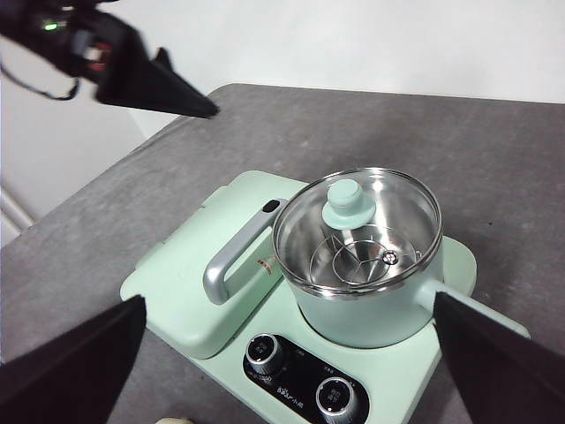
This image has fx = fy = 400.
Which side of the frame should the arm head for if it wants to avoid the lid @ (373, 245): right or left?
left
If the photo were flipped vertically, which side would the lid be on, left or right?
right
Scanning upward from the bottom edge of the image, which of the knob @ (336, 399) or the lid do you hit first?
the knob
